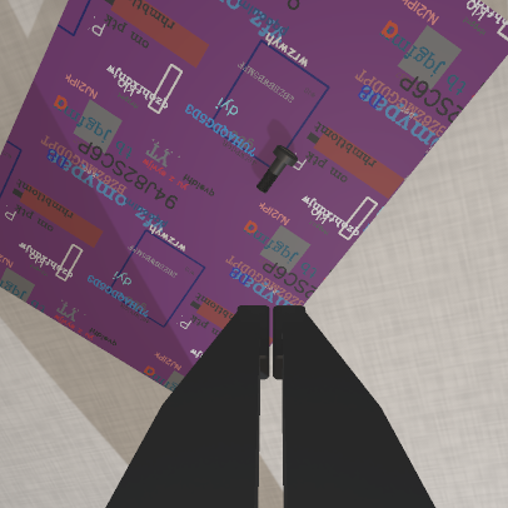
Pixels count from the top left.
Query: Which is closer, the bolt or the book, to the gripper fingertips? Reply in plain English.
Result: The bolt.
Query: Which is closer, point column 5, row 332 or point column 61, row 473, to the gripper fingertips? Reply in plain English.
Result: Point column 5, row 332.
